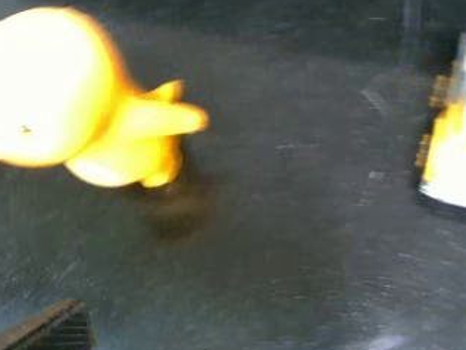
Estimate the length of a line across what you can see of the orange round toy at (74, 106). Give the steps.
True span ≈ 6.8 cm
Opposite edges: (31, 167), (115, 50)
Apparent span = sqrt((115 - 31)^2 + (167 - 50)^2) = 144 px
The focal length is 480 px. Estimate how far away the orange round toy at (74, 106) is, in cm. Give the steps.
Depth = focal length * true span / apparent span = 480 * 6.8 / 144 = 22.7 cm
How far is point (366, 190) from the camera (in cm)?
31.1
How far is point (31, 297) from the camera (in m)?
0.299
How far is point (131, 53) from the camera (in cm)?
35.4
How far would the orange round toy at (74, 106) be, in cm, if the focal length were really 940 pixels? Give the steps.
Depth = focal length * true span / apparent span = 940 * 6.8 / 144 = 44.4 cm
